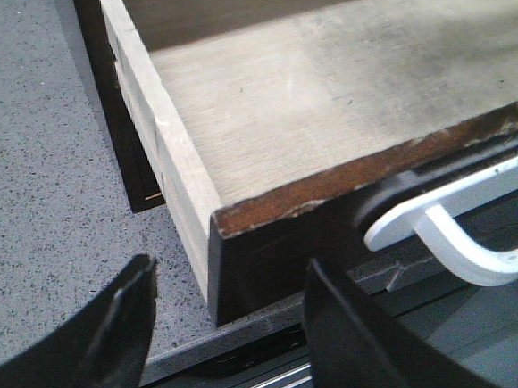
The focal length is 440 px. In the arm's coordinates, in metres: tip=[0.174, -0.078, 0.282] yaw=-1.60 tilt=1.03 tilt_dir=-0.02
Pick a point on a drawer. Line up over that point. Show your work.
Drawer: at (284, 87)
Where the gripper would land: below the image
Gap right in the image ≈ 0.031 m
Gap up in the image ≈ 0.148 m
Image right, in the arm's axes = (cos(yaw), sin(yaw)) = (cos(-1.60), sin(-1.60)) = (-0.029, -1.000)
Image up, in the arm's axes = (-sin(yaw), cos(yaw)) = (1.000, -0.029)
Move = gap right × image right + gap up × image up = 0.031 × (-0.029, -1.000) + 0.148 × (1.000, -0.029) = (0.147, -0.035) m
Target = tip + move = (0.174, -0.078) + (0.147, -0.035) = (0.321, -0.113) m
Length of the move = √(0.147² + (-0.035)²) = 0.151 m
Lined up before the move (within 0.02 m)? 0.151 ≥ 0.02, so no
